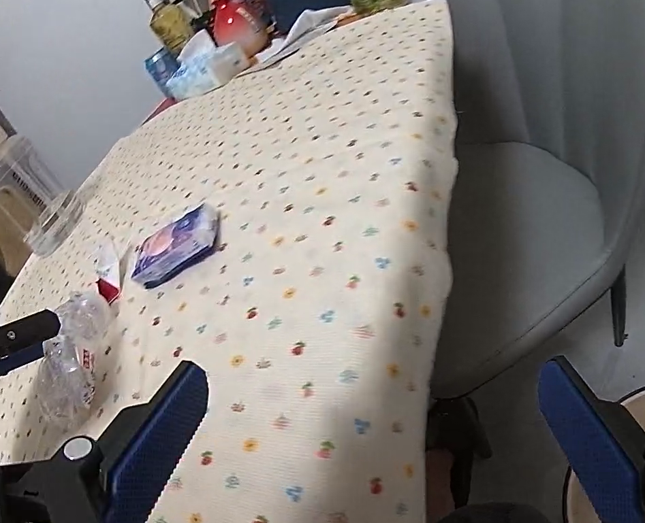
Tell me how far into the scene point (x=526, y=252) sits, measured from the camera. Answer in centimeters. That's 52.1cm.
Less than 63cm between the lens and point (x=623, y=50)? Yes.
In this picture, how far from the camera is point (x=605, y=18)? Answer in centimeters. 35.7cm, roughly.
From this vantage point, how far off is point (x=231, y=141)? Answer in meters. I'd say 0.445m.
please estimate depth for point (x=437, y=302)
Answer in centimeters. Estimated at 23.1cm.
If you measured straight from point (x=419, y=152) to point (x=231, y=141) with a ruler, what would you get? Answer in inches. 9.7in
